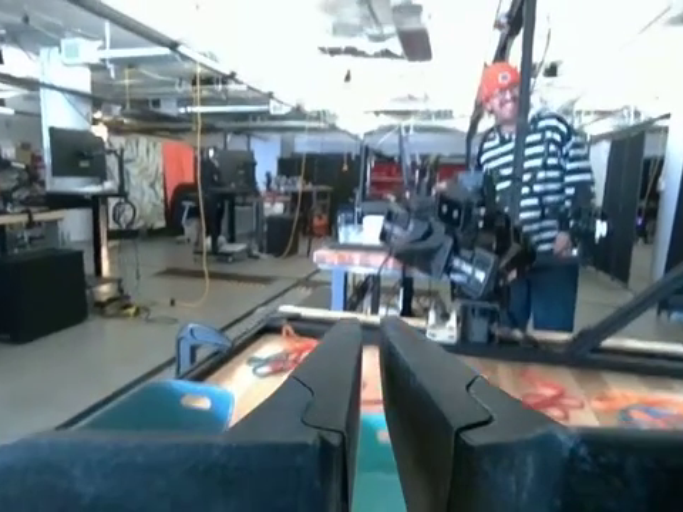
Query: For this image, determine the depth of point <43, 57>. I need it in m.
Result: Roughly 4.60 meters.
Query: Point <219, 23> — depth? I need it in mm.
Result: Around 3651 millimeters.
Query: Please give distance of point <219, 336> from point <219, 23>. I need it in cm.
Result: Approximately 365 centimeters.
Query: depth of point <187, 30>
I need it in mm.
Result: Somewhere near 3642 millimeters.
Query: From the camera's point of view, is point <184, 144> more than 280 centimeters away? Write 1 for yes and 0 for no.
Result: 1
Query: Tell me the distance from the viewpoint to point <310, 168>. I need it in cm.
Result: That's 545 centimeters.
